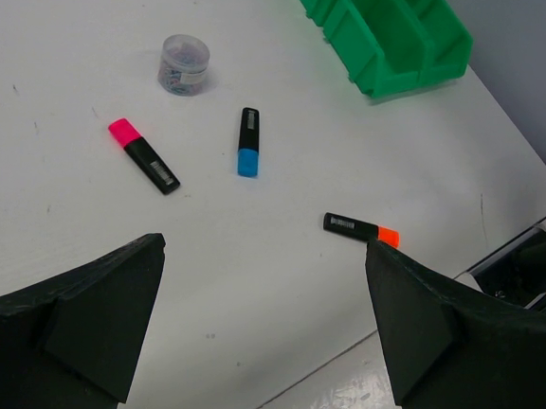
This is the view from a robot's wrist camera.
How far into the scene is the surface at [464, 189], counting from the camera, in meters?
The surface at [464, 189] lies at roughly 0.600 m from the camera.

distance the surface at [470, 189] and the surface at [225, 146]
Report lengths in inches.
Taking depth into account, the surface at [470, 189] and the surface at [225, 146] are 16.1 in apart.

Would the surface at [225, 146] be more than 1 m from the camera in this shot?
nope

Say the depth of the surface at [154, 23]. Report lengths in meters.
Relative to the camera, the surface at [154, 23] sits at a depth of 0.537 m.

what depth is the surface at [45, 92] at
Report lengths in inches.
Relative to the camera, the surface at [45, 92] sits at a depth of 17.2 in.

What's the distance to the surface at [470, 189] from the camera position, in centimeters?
The surface at [470, 189] sits 60.4 cm from the camera.

